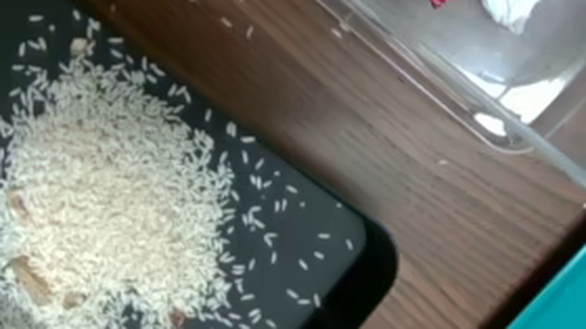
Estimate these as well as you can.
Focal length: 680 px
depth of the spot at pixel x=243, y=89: 13.8 inches
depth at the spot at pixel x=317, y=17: 13.6 inches
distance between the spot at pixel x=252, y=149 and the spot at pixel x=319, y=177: 1.5 inches
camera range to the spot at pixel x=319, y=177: 14.2 inches
